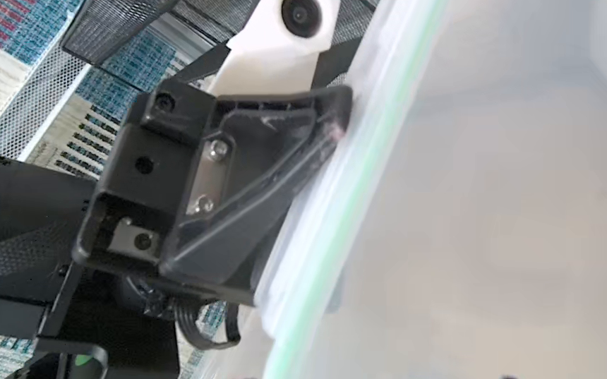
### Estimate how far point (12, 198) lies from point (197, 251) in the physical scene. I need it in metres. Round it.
~0.10 metres

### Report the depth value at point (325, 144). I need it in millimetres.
155 millimetres.

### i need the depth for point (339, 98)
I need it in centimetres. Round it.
About 15 centimetres.

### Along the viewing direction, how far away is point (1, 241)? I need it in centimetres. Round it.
Maybe 22 centimetres.

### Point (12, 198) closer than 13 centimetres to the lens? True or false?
false

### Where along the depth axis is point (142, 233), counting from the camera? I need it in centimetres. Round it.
About 20 centimetres.

